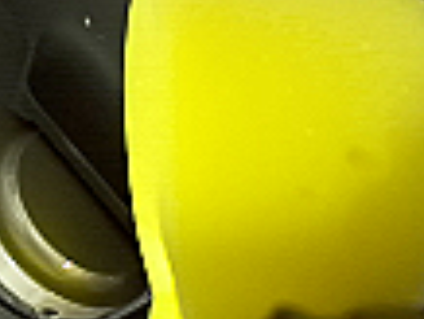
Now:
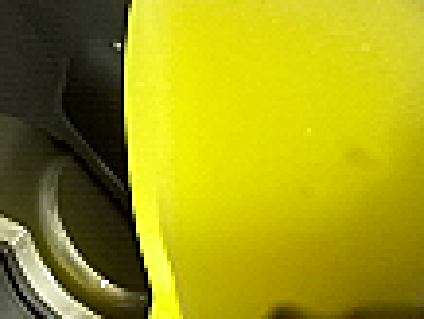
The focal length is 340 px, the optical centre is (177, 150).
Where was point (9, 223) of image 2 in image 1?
out of view
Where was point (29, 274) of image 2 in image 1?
out of view
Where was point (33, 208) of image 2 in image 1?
out of view
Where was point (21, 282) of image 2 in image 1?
out of view
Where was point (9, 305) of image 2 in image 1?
out of view
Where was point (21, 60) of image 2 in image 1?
out of view
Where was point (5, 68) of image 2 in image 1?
out of view
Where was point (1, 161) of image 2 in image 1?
out of view
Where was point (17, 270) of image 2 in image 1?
out of view
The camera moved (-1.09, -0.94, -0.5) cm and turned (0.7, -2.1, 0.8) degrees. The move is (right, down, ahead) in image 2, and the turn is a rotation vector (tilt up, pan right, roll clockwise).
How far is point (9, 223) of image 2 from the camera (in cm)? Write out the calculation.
Same point in image 1: out of view, so can't triangulate
Estimated depth ≈ 16.9 cm
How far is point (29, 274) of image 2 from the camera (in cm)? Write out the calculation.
Same point in image 1: out of view, so can't triangulate
Estimated depth ≈ 17.4 cm
